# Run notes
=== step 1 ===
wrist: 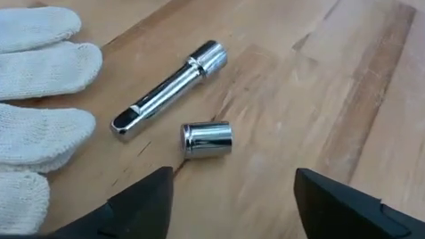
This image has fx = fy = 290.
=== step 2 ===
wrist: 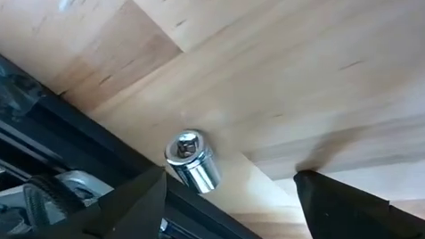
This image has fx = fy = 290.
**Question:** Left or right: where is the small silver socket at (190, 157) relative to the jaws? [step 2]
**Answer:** left

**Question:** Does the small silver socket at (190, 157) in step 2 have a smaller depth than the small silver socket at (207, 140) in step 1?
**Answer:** yes

